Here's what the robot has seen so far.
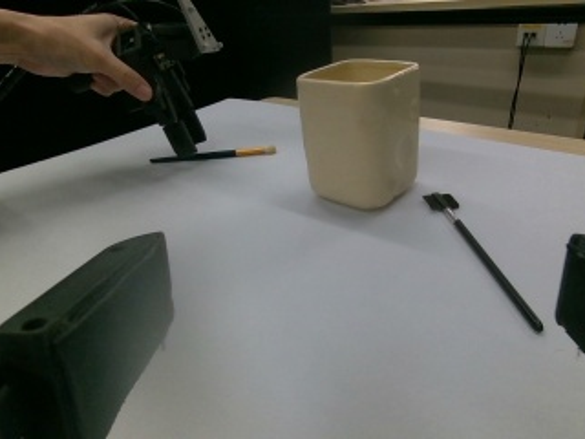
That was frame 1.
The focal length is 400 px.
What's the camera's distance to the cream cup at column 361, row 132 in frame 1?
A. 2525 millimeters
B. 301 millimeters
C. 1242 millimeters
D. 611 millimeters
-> B
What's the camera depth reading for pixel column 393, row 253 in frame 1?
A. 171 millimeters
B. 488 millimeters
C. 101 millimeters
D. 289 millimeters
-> D
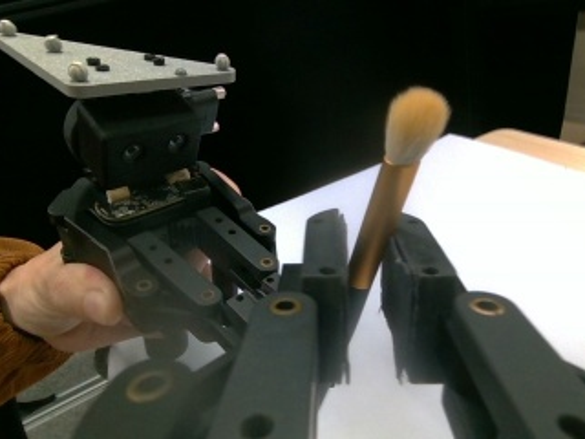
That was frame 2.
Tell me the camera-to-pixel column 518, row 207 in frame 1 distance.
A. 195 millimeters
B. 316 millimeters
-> B
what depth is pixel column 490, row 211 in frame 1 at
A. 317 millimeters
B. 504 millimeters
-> A
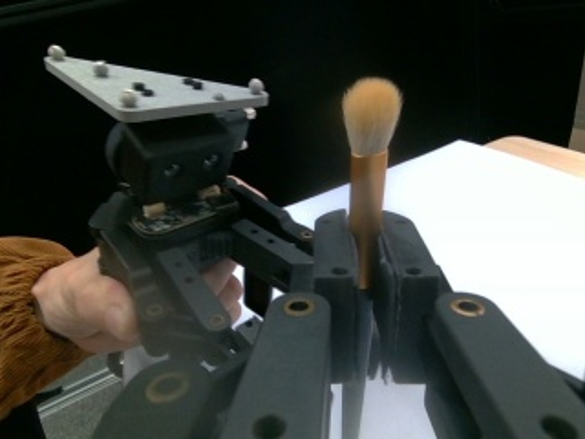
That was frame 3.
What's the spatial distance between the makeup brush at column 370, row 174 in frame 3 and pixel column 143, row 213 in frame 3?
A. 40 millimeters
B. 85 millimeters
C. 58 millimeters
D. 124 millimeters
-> D
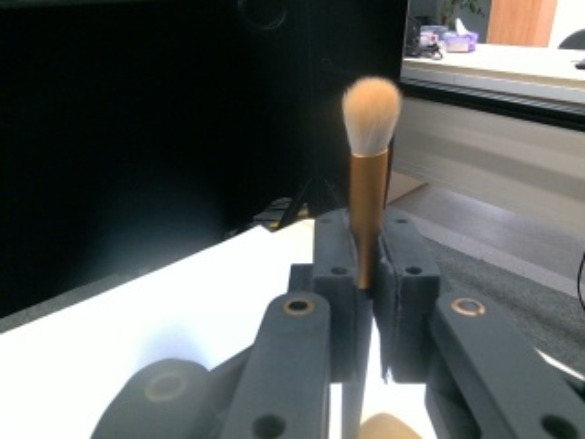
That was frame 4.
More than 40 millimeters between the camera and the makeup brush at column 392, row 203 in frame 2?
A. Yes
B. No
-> A
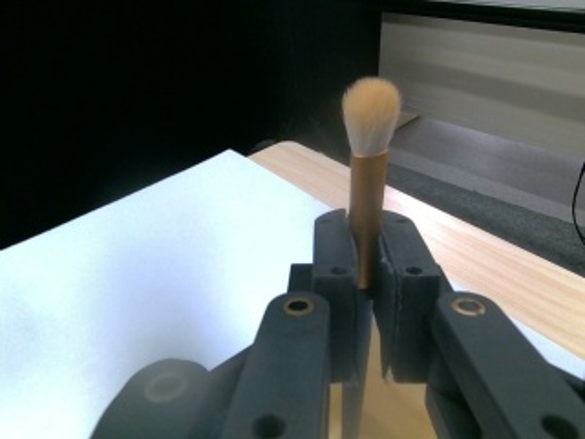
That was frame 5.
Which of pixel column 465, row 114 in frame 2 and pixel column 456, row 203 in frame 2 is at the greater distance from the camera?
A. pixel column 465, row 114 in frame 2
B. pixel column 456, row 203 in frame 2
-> A
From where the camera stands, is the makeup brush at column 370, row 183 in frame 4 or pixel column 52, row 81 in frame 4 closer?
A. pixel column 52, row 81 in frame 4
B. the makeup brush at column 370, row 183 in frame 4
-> B
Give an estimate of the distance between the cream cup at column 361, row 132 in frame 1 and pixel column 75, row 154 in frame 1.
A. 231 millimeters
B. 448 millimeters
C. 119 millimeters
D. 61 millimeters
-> B
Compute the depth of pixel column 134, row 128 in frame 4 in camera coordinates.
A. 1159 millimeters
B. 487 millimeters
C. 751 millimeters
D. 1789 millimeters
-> A
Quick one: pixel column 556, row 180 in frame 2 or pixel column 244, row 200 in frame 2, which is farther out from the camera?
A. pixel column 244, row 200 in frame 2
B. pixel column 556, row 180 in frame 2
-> B
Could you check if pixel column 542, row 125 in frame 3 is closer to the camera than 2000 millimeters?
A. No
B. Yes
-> B
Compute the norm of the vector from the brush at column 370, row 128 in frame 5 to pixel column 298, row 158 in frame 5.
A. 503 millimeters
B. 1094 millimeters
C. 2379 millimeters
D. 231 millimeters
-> A
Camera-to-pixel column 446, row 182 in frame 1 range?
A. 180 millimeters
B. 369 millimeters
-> B
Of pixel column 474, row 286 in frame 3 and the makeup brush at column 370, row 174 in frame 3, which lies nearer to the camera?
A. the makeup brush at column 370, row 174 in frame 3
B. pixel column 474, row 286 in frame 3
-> A
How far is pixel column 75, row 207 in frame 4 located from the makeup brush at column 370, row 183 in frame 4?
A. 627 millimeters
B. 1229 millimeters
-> B
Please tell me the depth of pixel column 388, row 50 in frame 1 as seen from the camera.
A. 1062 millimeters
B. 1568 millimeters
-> B
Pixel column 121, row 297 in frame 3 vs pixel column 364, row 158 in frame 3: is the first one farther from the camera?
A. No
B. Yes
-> B
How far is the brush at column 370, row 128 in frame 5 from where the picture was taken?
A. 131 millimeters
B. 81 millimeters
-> B
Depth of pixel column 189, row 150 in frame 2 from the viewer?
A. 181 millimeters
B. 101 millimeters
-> A
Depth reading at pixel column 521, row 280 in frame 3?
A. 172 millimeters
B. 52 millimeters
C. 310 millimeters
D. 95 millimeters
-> C
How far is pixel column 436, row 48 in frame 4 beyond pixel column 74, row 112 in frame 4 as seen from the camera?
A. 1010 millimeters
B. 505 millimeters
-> B
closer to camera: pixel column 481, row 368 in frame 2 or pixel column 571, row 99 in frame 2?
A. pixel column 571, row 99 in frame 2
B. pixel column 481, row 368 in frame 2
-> B
